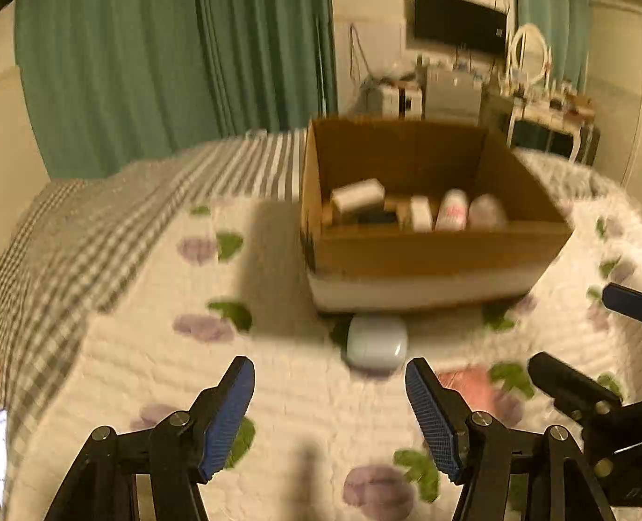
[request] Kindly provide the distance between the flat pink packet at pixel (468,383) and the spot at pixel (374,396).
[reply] They're about 0.082 m apart.
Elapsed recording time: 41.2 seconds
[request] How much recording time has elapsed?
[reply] The elapsed recording time is 41.2 seconds.
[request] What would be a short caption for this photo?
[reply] Robot grippers facing an open box on a bed
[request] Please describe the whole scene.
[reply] An open brown box holding several small items sits on a bed with a floral quilt and checked bedding. A rounded white object and a flat pink item lie in front of it, with black gripper fingers in the foreground. Green curtains, a wall-mounted screen and a white dressing table with an oval mirror are in the background.
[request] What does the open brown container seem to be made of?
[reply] Cardboard
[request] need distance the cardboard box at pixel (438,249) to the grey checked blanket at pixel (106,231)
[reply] Close to 0.331 m.
